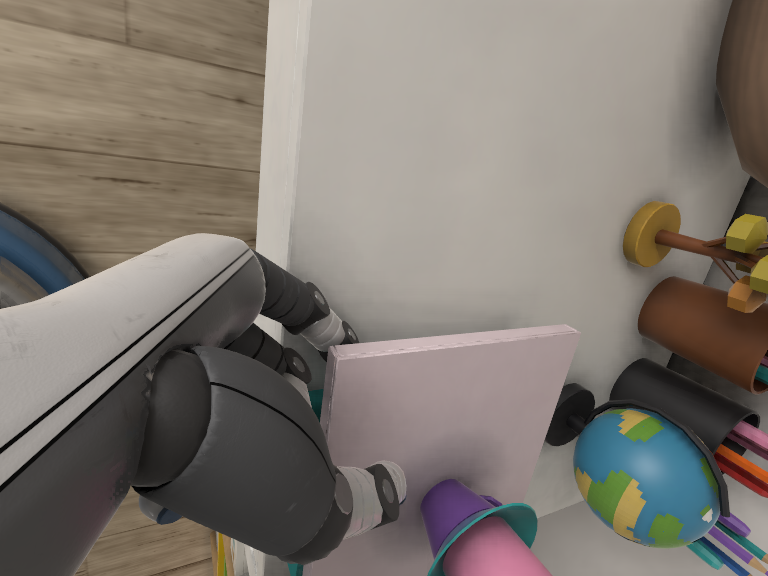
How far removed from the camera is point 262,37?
0.80 metres

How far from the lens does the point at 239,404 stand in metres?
0.10

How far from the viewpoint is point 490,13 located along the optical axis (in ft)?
0.78

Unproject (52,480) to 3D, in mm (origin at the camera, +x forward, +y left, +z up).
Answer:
(64, 53, -31)

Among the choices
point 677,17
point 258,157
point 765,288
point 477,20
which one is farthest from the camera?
point 258,157

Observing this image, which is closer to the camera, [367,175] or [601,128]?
[367,175]

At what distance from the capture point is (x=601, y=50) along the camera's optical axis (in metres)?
0.28

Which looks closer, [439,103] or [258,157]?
[439,103]

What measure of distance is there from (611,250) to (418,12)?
0.873 feet

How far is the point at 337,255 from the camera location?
9.87 inches

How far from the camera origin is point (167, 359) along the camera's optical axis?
3.76 inches

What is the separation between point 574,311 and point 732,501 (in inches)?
12.36

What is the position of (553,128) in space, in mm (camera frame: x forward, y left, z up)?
(288, -120, 113)

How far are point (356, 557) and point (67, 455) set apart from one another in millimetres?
267

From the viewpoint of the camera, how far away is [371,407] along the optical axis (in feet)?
0.77

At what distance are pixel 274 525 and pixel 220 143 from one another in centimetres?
87.0

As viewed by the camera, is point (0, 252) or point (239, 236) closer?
point (0, 252)

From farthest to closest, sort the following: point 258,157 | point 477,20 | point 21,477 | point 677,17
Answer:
point 258,157, point 677,17, point 477,20, point 21,477

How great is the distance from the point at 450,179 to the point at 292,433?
0.20 metres

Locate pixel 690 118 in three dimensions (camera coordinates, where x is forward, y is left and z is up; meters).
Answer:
(0.350, -0.264, 0.146)

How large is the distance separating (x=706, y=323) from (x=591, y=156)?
20.1 centimetres

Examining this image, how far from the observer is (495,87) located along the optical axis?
0.26 meters

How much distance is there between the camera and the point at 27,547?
61 millimetres
